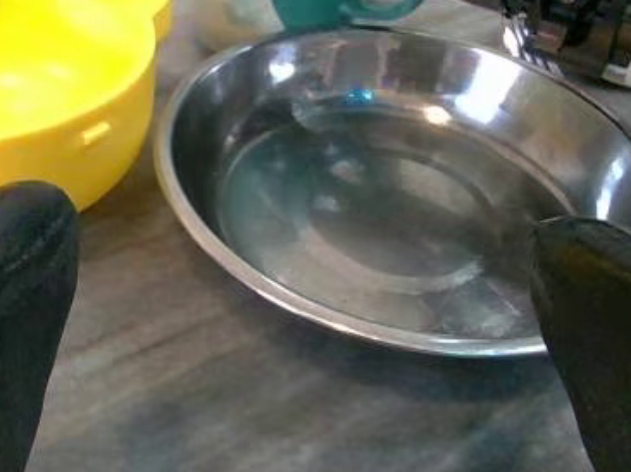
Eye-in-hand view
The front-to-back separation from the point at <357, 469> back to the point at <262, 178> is 7 cm.
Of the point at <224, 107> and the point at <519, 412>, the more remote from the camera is the point at <224, 107>.
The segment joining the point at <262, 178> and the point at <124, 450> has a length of 10 cm.
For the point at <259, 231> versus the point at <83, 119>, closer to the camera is the point at <83, 119>.
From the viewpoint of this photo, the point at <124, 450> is 17 cm away.
